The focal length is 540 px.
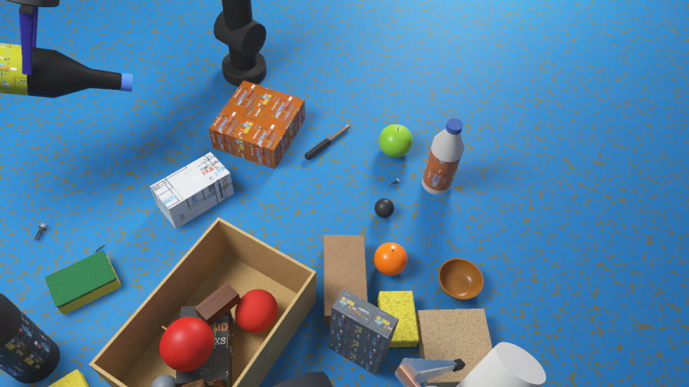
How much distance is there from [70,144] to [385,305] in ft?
2.486

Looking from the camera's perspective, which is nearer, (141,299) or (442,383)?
(442,383)

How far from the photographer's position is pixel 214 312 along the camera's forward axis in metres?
0.866

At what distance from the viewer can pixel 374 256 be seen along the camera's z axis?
1.011 metres

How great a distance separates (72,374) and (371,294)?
1.679ft

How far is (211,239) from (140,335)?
19.0 cm

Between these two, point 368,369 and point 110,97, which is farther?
point 110,97

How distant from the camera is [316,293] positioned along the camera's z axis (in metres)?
1.000

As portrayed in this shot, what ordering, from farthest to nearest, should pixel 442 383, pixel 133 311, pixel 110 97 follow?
pixel 110 97, pixel 133 311, pixel 442 383

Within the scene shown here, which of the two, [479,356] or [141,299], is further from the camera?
[141,299]

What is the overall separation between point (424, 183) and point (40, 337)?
2.455 ft

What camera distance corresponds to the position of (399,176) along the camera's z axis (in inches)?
45.95

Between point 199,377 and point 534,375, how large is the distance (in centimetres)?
49.8

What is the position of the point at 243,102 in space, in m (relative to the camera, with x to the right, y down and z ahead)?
(-0.220, -0.198, 1.181)

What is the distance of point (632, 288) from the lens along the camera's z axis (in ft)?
3.417

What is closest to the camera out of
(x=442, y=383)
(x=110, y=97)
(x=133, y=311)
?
(x=442, y=383)

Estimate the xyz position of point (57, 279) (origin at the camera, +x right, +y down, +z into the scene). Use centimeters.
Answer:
(-50.1, 15.1, 94.9)

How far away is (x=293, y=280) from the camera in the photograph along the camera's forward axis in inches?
37.72

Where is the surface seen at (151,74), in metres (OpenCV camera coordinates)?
(-0.464, -0.285, 1.306)

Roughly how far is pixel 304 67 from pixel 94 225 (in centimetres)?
61.4

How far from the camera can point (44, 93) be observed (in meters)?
0.850

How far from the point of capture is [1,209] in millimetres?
1067

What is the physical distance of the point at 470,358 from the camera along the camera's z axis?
910 millimetres
